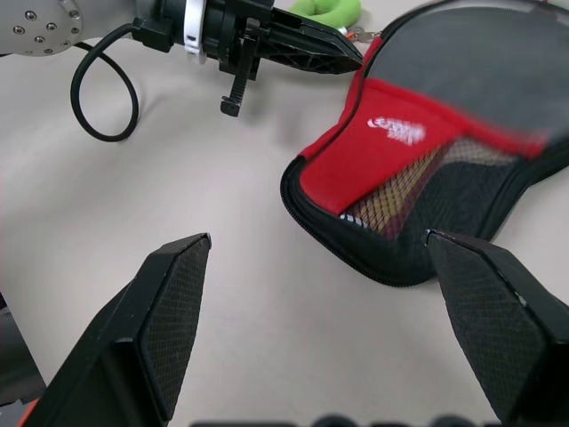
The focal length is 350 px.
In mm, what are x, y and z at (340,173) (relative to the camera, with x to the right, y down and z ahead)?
(39, -26, 221)

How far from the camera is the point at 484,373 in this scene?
75 millimetres

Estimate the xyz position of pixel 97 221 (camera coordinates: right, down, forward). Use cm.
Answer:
(-13.3, 0.6, 25.5)

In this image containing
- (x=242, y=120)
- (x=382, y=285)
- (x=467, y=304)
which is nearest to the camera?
(x=467, y=304)

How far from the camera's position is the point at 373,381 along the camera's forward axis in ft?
0.57

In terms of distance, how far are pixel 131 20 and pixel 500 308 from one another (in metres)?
0.28

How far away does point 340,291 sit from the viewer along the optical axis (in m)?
0.20

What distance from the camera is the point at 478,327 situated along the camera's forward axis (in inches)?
3.04

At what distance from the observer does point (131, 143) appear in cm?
28.8

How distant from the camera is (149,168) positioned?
27.2 cm

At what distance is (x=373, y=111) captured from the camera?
24.1 centimetres

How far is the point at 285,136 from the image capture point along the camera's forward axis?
266 millimetres

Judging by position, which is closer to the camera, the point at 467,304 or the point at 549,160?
the point at 467,304

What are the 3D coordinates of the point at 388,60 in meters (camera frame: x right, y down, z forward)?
(0.082, -0.116, 0.264)

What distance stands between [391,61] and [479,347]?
0.24 metres

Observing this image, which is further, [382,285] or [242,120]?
[242,120]

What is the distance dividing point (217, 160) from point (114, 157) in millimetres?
89

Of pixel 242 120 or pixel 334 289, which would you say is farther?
pixel 242 120

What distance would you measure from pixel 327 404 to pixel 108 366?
0.473 ft

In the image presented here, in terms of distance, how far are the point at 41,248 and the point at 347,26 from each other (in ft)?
1.02

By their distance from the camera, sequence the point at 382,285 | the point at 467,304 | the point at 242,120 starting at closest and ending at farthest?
the point at 467,304 < the point at 382,285 < the point at 242,120

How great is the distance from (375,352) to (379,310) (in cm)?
2.3

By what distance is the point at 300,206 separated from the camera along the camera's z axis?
0.723 feet
